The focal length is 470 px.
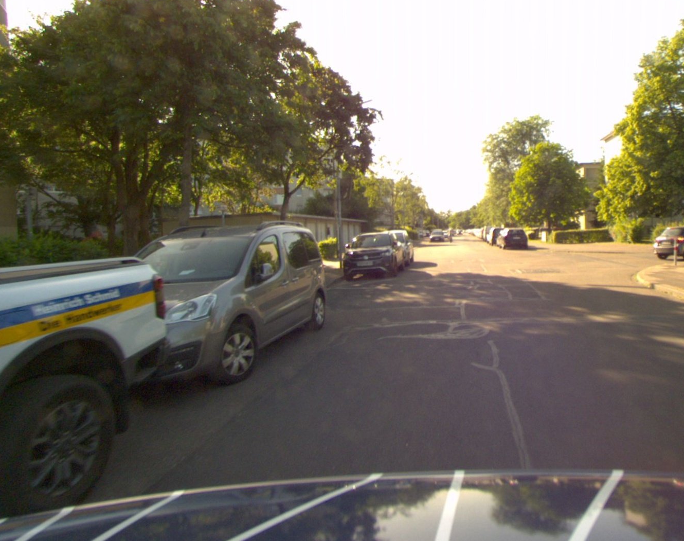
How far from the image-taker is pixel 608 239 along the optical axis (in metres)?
34.8

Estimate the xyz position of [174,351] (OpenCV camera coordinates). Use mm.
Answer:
(-1415, 715, 4861)

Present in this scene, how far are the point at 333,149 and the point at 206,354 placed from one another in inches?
768

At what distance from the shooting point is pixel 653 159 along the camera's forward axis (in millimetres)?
28985

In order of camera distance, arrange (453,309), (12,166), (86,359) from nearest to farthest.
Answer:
(86,359) → (453,309) → (12,166)

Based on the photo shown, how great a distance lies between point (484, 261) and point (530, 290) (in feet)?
31.8

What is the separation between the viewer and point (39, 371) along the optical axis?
3.06 metres

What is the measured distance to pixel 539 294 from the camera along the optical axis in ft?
35.4

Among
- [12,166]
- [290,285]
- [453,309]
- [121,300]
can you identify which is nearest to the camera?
[121,300]

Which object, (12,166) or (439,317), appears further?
(12,166)

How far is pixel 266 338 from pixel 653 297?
28.1 feet

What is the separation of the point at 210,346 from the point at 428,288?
29.8 ft

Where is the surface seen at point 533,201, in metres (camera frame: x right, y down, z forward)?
(20.46, -7.30, 46.41)

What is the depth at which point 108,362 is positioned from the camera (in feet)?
11.7

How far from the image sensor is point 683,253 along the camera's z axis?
53.8 feet

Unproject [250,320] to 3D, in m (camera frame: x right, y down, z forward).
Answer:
(-0.92, 0.55, 5.74)

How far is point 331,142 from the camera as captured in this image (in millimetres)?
23092

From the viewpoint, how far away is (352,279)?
16395 mm

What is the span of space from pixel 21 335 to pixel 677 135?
36.3 m

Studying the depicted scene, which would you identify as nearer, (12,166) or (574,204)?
(12,166)

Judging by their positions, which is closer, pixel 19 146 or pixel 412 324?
pixel 412 324

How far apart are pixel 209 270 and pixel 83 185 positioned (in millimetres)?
27022

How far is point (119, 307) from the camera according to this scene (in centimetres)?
376
